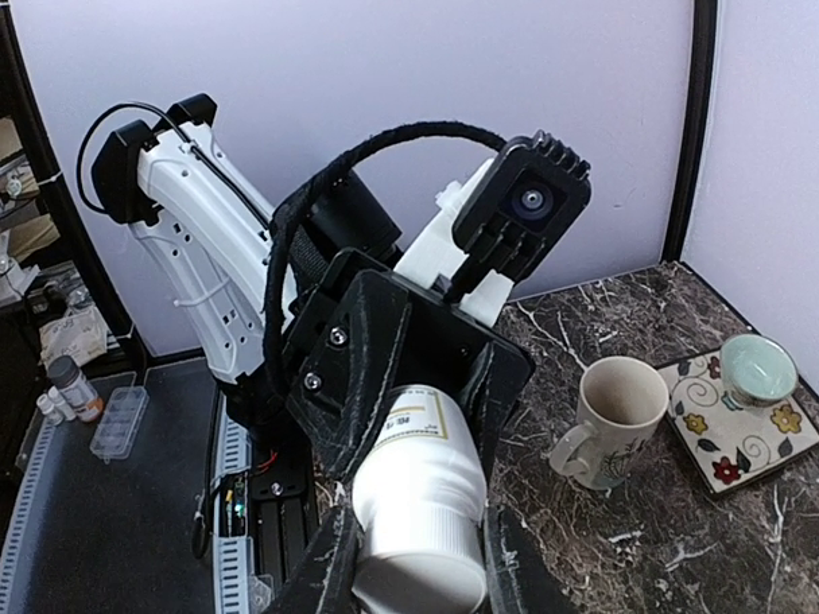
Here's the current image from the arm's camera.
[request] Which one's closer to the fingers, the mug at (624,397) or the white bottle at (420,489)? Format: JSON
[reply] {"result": "white bottle"}
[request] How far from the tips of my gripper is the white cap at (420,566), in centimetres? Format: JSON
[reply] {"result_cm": 1.8}
